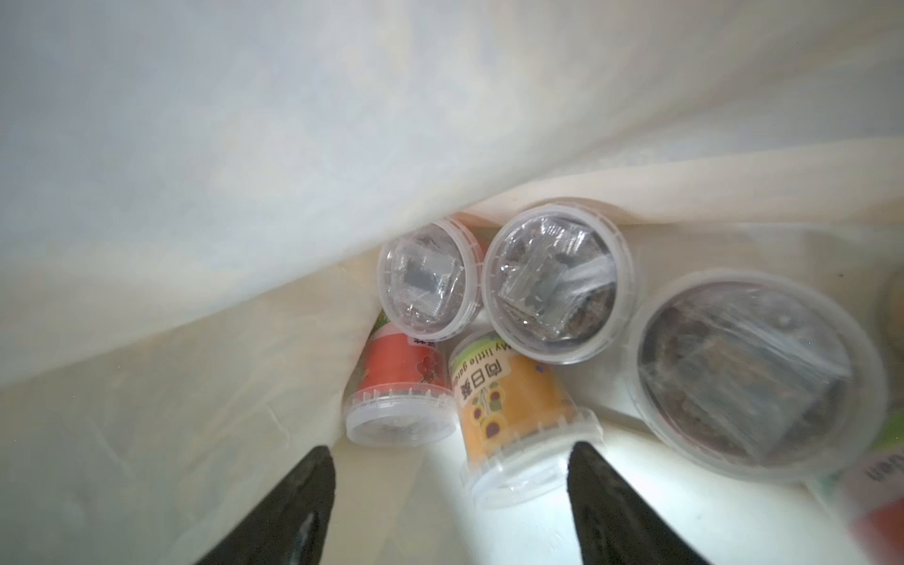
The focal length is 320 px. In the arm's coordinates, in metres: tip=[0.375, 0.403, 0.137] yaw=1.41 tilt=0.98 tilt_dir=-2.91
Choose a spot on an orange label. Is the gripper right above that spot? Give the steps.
Orange label: at (513, 399)
Spot straight below the gripper: (509, 452)
Offset right in the image ~ 0.002 m
Offset up in the image ~ 0.021 m
Image right, in the arm's axes = (cos(yaw), sin(yaw)) = (cos(1.41), sin(1.41)) = (0.160, 0.987)
Image up, in the arm's axes = (-sin(yaw), cos(yaw)) = (-0.987, 0.160)
Move = offset right * image right + offset up * image up = 0.002 * (0.160, 0.987) + 0.021 * (-0.987, 0.160) = (-0.020, 0.005) m
New position = tip + move = (0.375, 0.403) + (-0.020, 0.005) = (0.355, 0.408) m
Distance to move = sqrt((-0.020)**2 + 0.005**2) = 0.021 m
Lined up (within 0.02 m)? 0.021 >= 0.02, so no
